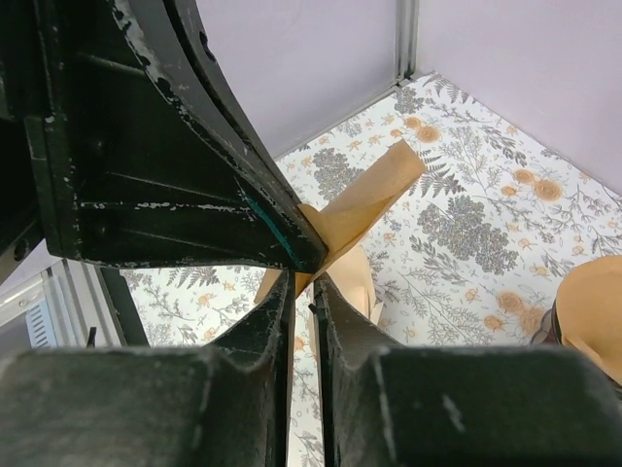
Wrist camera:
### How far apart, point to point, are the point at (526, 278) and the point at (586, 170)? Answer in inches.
From the point at (526, 278) to the point at (586, 170) it is 8.7 inches.

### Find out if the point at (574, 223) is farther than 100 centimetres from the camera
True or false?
false

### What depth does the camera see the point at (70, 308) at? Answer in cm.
The z-distance from the camera to the point at (70, 308) is 62.0 centimetres.

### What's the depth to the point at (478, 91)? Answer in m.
In camera coordinates, the point at (478, 91) has a depth of 0.694 metres.

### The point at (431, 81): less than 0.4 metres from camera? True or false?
false

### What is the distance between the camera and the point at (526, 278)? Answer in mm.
The distance between the lens and the point at (526, 278) is 522 millimetres.

